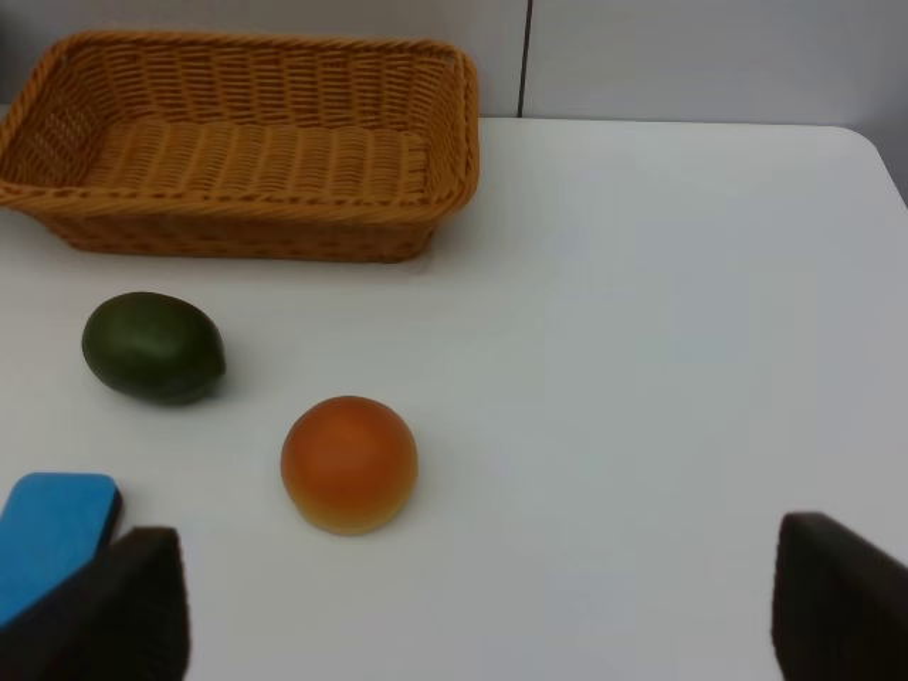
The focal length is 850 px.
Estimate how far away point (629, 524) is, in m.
0.428
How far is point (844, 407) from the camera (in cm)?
48.1
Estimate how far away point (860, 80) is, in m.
0.651
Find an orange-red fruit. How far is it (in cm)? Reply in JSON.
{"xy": [351, 463], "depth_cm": 39.3}
